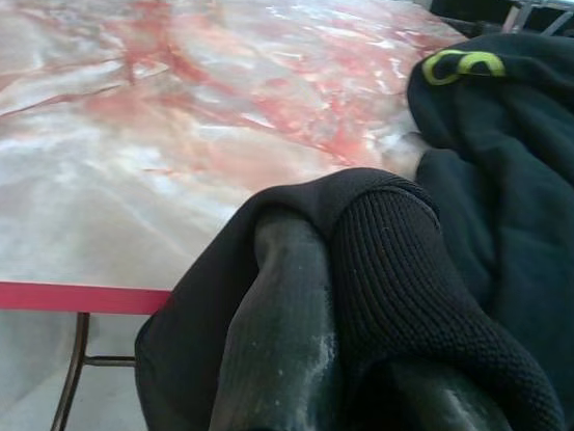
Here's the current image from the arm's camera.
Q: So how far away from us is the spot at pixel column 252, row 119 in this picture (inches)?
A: 11.8 inches
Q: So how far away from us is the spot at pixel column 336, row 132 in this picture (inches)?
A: 12.0 inches
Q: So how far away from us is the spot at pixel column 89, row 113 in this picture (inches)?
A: 10.7 inches
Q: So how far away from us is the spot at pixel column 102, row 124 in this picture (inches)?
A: 10.4 inches
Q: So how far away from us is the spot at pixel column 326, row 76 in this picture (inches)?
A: 15.5 inches
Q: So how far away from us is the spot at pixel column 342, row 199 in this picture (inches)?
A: 3.3 inches
